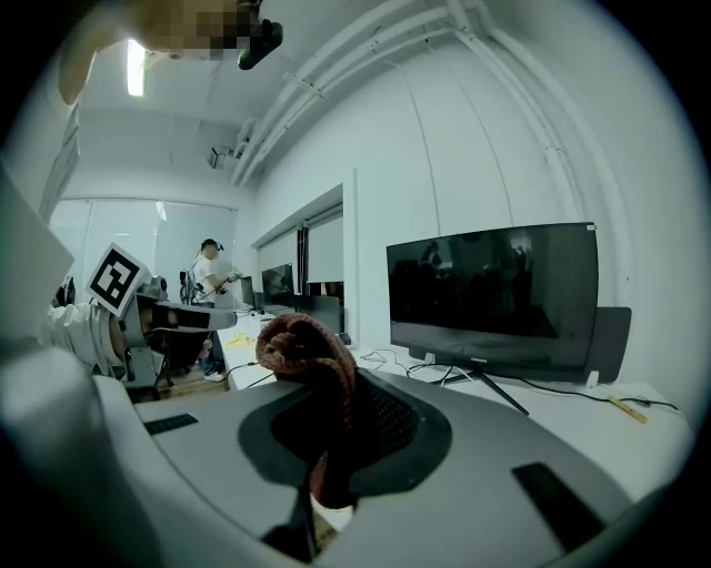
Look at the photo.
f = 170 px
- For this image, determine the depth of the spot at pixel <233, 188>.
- 2258 mm
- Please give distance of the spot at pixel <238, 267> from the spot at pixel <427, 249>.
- 2846 mm
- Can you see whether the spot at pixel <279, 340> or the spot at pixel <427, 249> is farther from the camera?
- The spot at pixel <427, 249>
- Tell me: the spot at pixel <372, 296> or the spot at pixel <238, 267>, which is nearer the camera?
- The spot at pixel <372, 296>
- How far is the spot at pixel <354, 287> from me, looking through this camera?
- 976 mm
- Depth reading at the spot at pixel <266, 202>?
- 2113 mm
